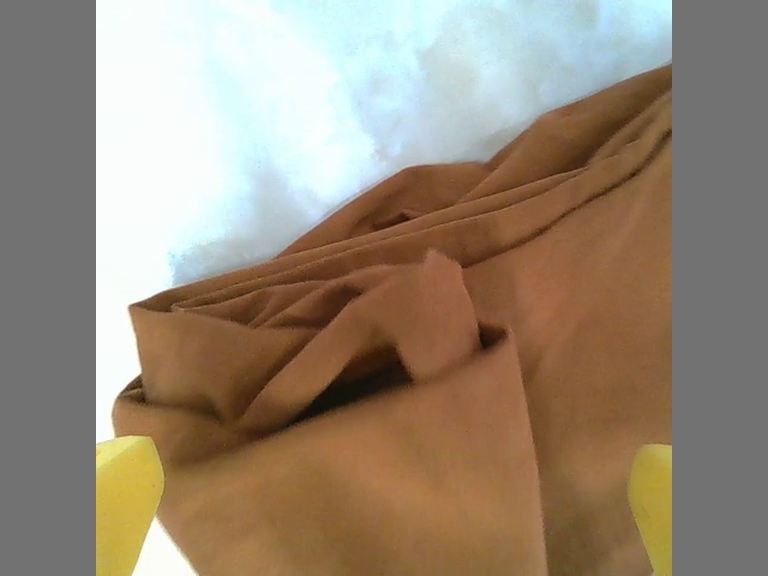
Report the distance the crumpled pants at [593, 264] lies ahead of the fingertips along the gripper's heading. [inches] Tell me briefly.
I'd say 5.3 inches.
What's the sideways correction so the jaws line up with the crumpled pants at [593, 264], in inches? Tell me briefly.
Probably 3.6 inches to the right.
